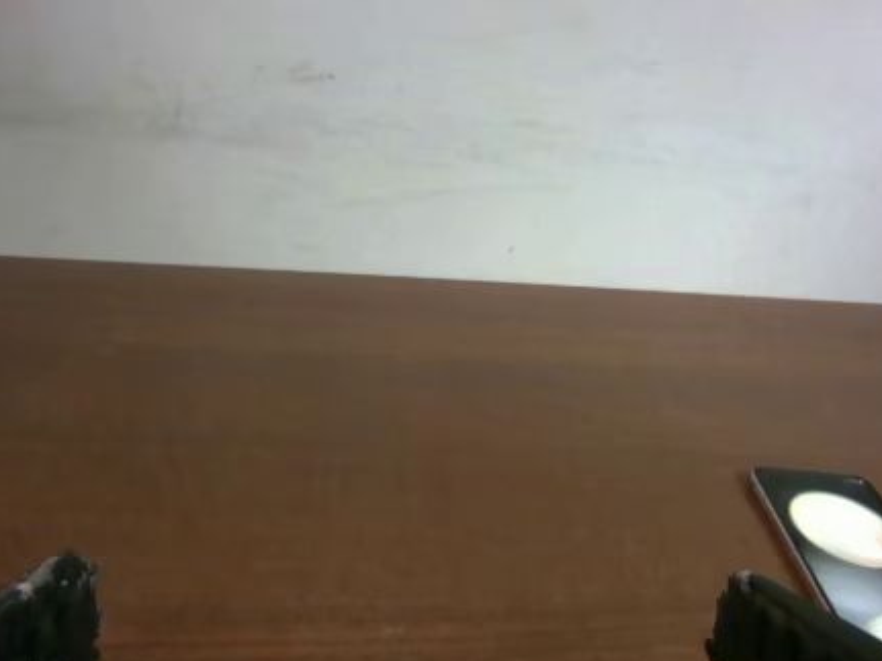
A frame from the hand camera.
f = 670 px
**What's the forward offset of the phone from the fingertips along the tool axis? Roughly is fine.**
18 centimeters

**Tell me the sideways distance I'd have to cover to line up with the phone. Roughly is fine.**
23 centimeters to the right

